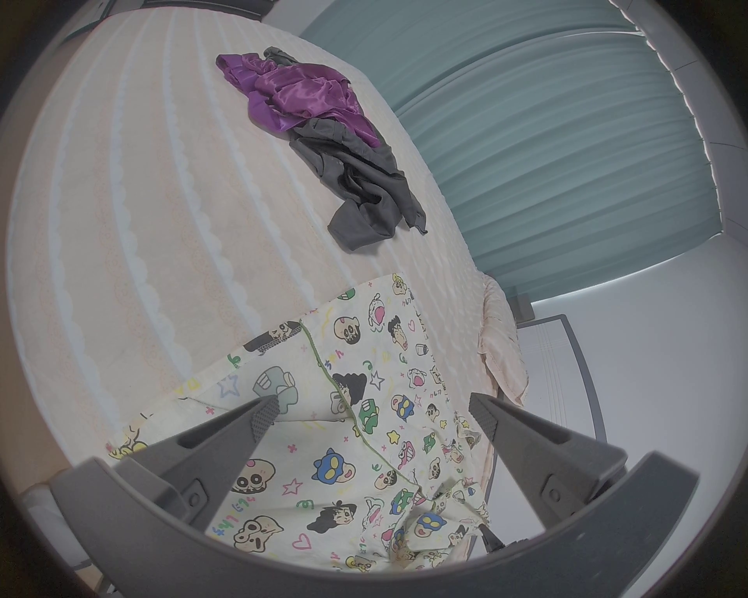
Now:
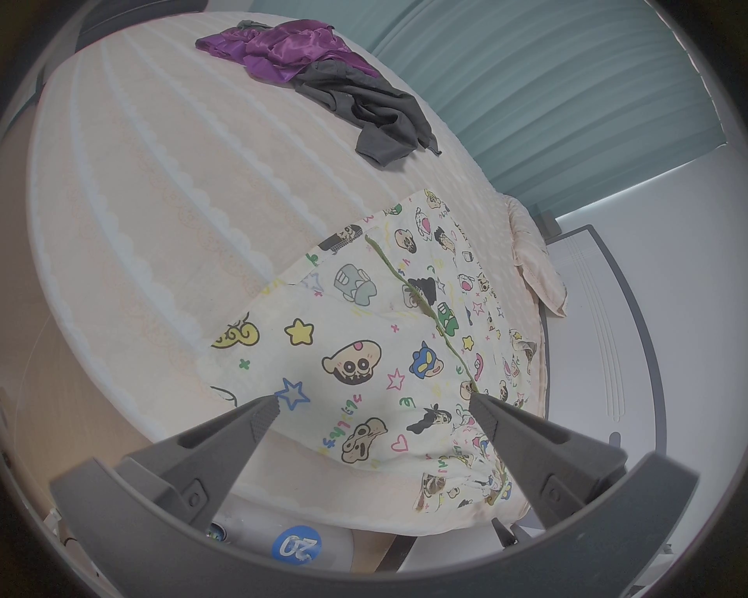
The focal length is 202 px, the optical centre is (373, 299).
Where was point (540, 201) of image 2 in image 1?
[520, 284]
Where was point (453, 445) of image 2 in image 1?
[359, 544]
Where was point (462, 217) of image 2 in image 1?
[429, 305]
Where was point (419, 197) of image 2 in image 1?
[384, 283]
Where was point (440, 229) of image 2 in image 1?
[396, 319]
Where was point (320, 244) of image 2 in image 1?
[247, 344]
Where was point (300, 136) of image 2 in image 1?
[269, 204]
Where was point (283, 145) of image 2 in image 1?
[244, 214]
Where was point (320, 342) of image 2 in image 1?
hidden
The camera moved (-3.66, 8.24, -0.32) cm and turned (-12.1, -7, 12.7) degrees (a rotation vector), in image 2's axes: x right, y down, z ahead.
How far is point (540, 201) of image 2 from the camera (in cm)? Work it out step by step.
In image 1: (520, 284)
Lens distortion: too large to triangulate
Depth ≈ 117.2 cm
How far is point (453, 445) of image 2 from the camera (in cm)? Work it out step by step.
In image 1: (359, 544)
Lens distortion: too large to triangulate
Depth ≈ 22.1 cm
